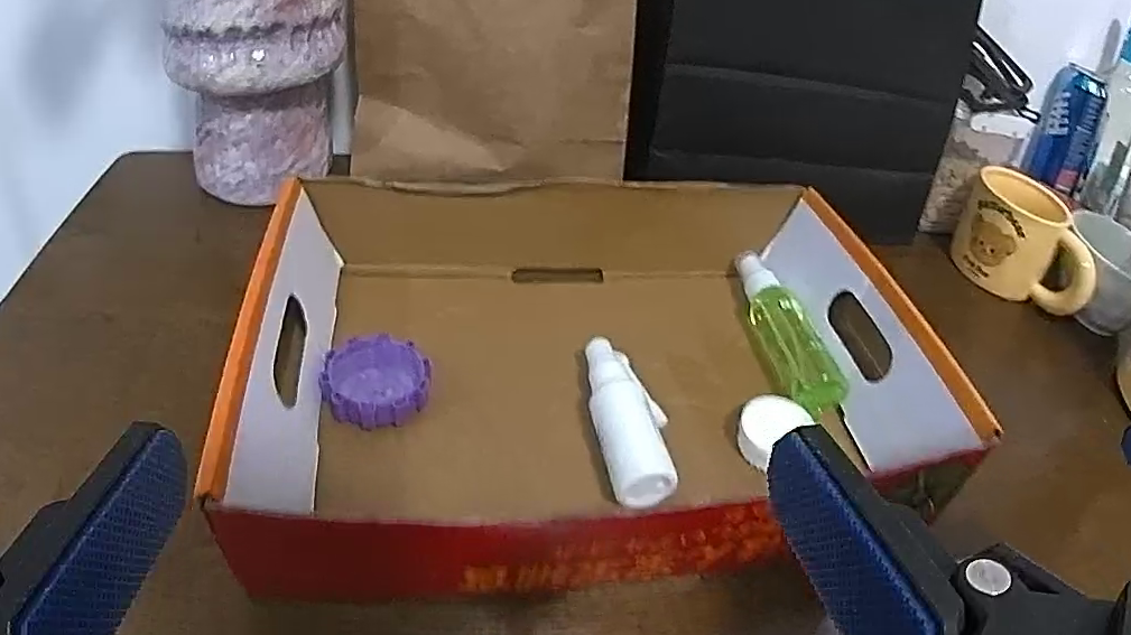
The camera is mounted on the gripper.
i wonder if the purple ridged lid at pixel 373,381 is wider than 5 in no
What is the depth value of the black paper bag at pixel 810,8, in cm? 41.2
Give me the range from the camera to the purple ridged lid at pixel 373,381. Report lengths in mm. 322
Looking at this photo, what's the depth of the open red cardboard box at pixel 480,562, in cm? 22.3
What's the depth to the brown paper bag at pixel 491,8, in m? 0.460
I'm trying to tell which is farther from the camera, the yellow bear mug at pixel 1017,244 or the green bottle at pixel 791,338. yellow bear mug
